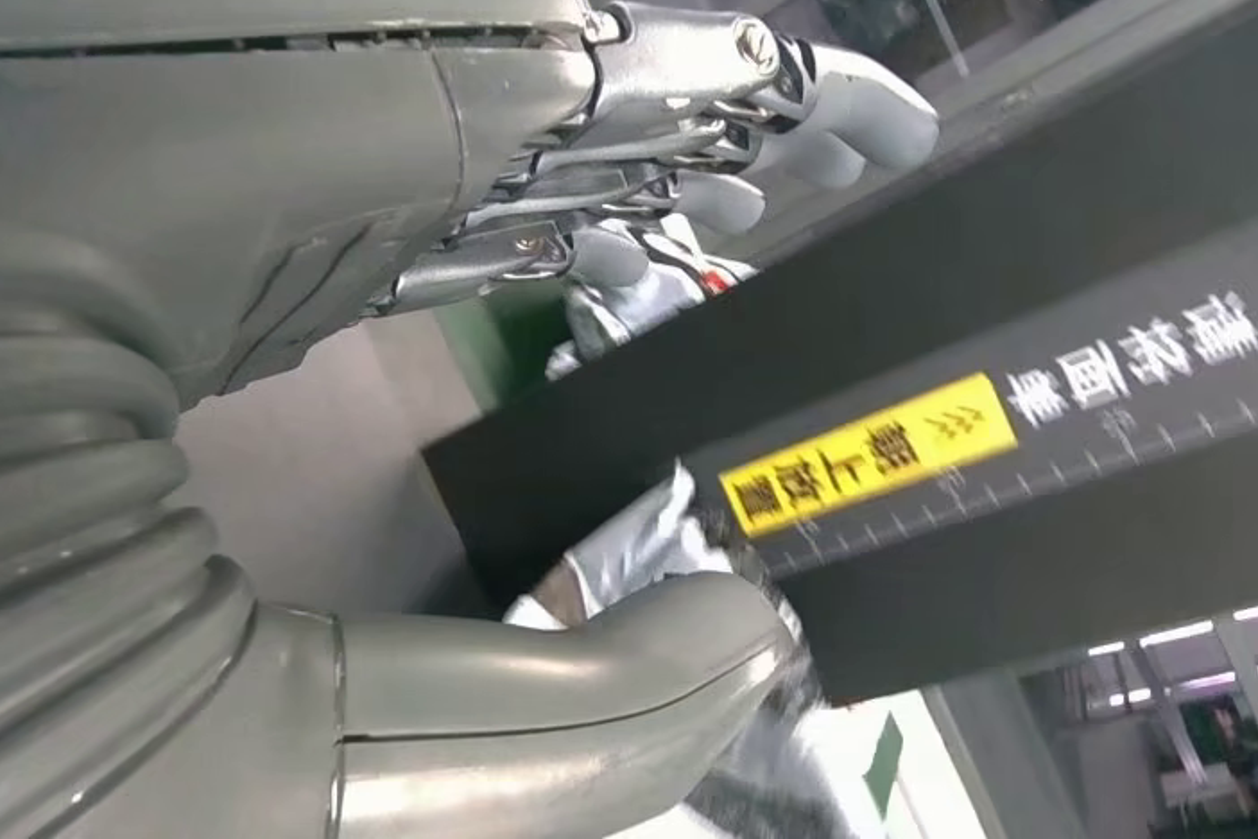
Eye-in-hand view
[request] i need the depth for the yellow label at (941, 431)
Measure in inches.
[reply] 9.5 inches
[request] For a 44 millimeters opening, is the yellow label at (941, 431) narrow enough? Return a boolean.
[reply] true
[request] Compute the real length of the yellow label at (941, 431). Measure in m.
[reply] 0.097 meters
